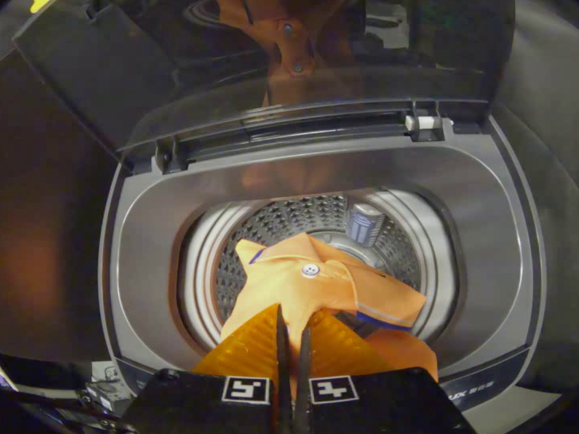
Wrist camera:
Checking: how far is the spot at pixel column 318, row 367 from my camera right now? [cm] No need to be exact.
8 centimeters.
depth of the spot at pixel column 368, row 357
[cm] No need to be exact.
9 centimeters.
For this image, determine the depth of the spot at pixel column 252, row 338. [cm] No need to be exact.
11 centimeters.
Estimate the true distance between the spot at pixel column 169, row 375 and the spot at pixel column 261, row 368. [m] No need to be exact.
0.04 meters.
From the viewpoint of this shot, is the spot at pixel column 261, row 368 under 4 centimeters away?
No.
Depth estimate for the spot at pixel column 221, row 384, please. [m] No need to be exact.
0.06 meters.
